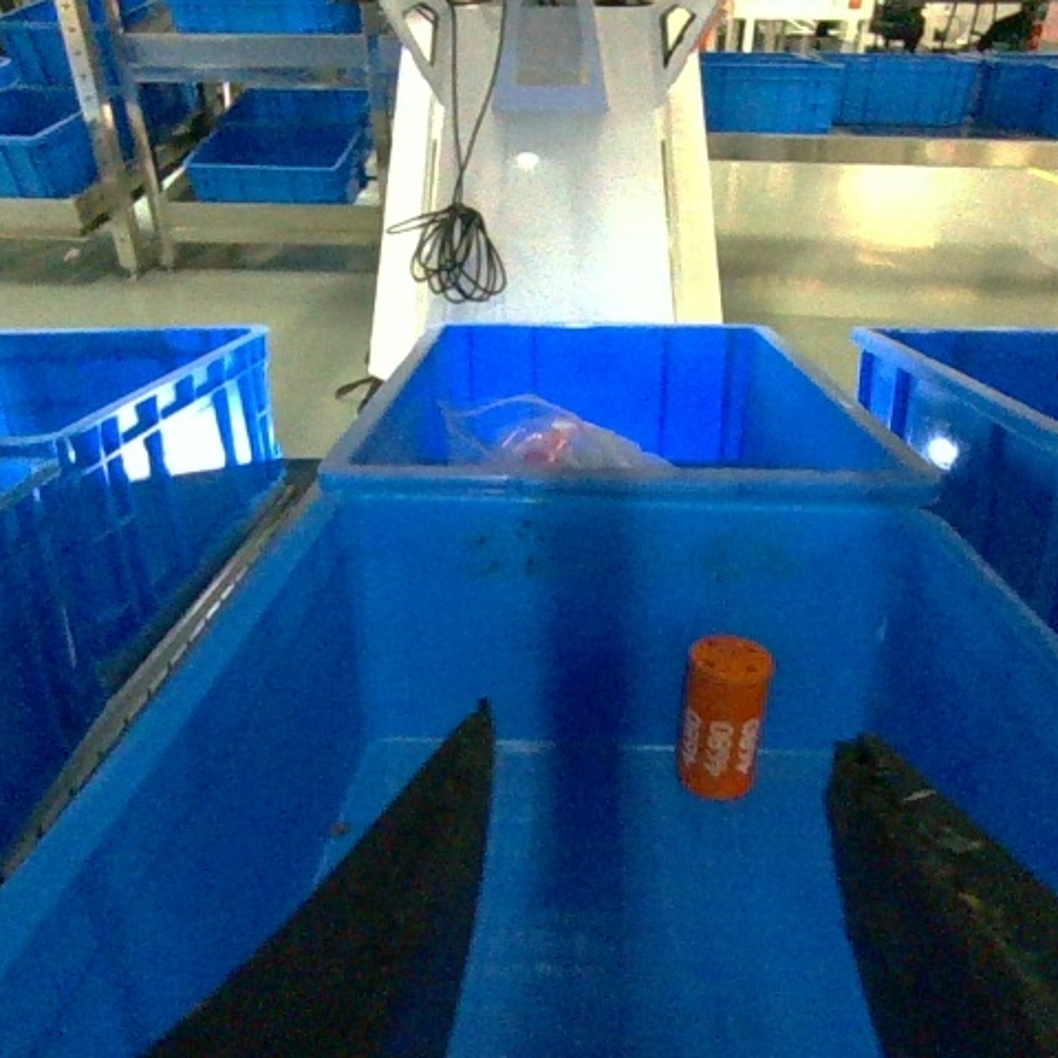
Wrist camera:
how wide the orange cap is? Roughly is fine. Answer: Roughly 4 centimetres.
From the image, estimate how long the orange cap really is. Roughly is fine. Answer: Roughly 9 centimetres.
